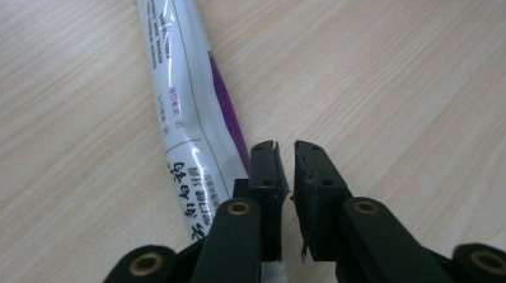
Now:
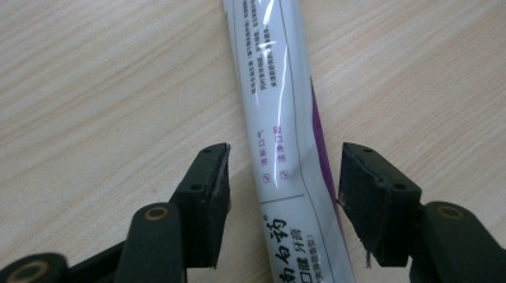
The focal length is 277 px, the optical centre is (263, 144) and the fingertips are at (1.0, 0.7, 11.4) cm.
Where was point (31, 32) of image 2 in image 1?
out of view
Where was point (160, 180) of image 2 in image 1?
[90, 166]
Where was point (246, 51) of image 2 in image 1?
[149, 39]
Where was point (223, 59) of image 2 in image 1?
[142, 59]
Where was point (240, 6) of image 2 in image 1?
[146, 8]
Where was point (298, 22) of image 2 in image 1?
[190, 9]
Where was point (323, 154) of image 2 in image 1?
[228, 112]
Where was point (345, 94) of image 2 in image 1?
[253, 67]
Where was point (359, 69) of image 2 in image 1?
[262, 46]
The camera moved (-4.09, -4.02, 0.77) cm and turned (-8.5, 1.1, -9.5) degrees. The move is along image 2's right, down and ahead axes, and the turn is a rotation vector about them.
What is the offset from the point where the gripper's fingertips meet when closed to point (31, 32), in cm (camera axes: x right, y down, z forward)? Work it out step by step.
In image 1: out of view, so can't triangulate
Depth ≈ 14.3 cm
Right of the camera ≈ -12.1 cm
Down from the camera ≈ -5.9 cm
From the fingertips = (right, down, depth) - fingertips = (-12.1, -5.9, 14.3) - (1.0, 0.7, 11.4) = (-13.1, -6.6, 2.9) cm
If I closed now, would that point be between the fingertips? no
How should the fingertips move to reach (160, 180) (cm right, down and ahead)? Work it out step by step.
In image 1: (90, 166)
Lens distortion: small
Corrected for the turn = (90, 166) rotated by (8.5, -1.1, 9.5) degrees = (83, 95)
Disparity in y = 95 - 180 = -85 px
Pixels from centre = 95 - 144 = -49 px
Depth = (focal length * move down - pixels from centre * move ahead) / disparity = (277 * (-4.02) - (-49) * 0.77) / (-85) = (-1113.54 - (-37.73)) / (-85) = -1075.81 / (-85) = 12.7 cm
Right of the camera = (x - centre x) * depth / focal length = (160 - 263) * 12.7 / 277 = -4.7 cm
Down from the camera = (y - centre y) * depth / focal length = (180 - 144) * 12.7 / 277 = 1.7 cm
From the fingertips = (right, down, depth) - fingertips = (-4.7, 1.7, 12.7) - (1.0, 0.7, 11.4) = (-5.7, 1.0, 1.3) cm
If I closed now, would that point be between the fingertips? no
